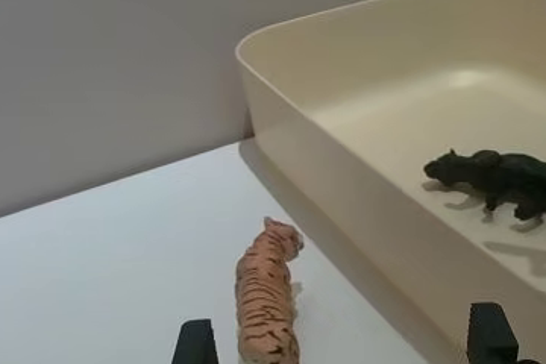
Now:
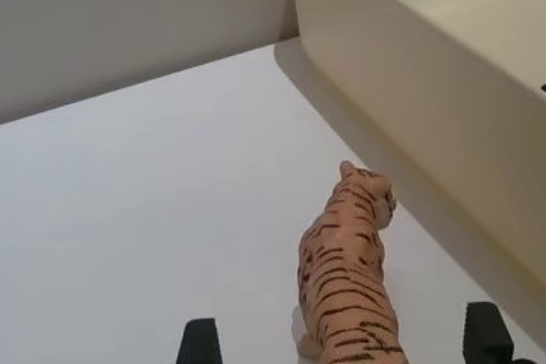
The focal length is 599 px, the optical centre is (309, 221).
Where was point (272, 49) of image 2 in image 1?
[237, 145]
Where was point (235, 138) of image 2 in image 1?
[204, 211]
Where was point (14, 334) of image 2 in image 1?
[49, 341]
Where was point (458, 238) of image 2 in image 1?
[356, 272]
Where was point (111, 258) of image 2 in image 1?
[114, 292]
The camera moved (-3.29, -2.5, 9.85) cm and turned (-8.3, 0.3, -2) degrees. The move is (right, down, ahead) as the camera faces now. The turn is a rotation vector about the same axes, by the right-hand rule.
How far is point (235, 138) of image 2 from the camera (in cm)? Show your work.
In image 1: (204, 211)
Lens distortion: small
Without the rotation = (204, 211) rotated by (8.3, -0.3, 2) degrees = (201, 120)
Shift in x = 201 - 235 = -34 px
Pixels from centre = 201 - 309 = -108 px
Depth = (focal length × move right - pixels from centre × move ahead) / shift = (599 × (-3.29) - (-108) × 9.85) / (-34) = (-1970.71 - (-1063.8)) / (-34) = -906.91 / (-34) = 26.7 cm
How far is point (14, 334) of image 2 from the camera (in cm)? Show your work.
In image 1: (49, 341)
Lens distortion: small
Without the rotation = (49, 341) rotated by (8.3, -0.3, 2) degrees = (47, 244)
Shift in y = 244 - 334 = -90 px
Pixels from centre = 244 - 221 = 23 px
Depth = (focal length × move down - pixels from centre × move ahead) / shift = (599 × (-2.5) - 23 × 9.85) / (-90) = (-1497.5 - 226.55) / (-90) = -1724.05 / (-90) = 19.2 cm
